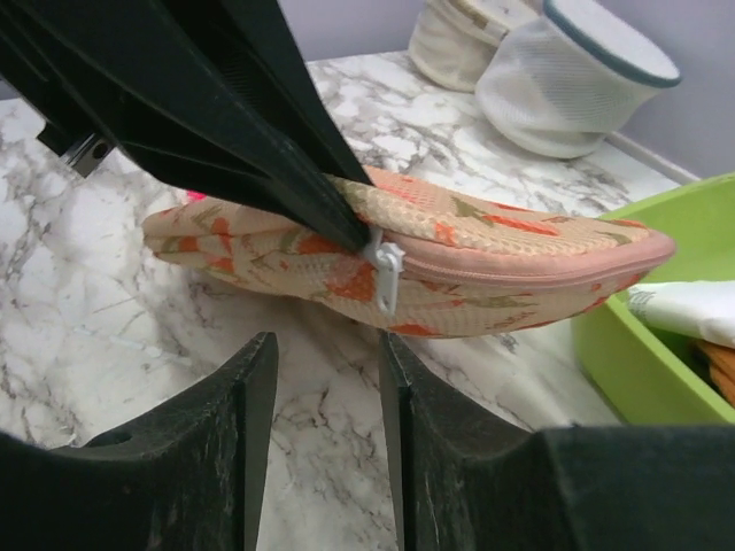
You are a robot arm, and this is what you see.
The camera sees pixel (38, 234) at a depth of 395 millimeters.
Relative to the camera, pixel (586, 68) sits at a depth of 472 millimeters.
Along the camera's viewing axis, pixel (356, 172) is 149 millimeters out.
Between pixel (578, 189) and pixel (385, 63), the one that lies farther from the camera is pixel (385, 63).
Pixel (198, 349) is at a depth of 326 millimeters.
Looking through the camera, pixel (574, 287) is about 137 millimeters away.
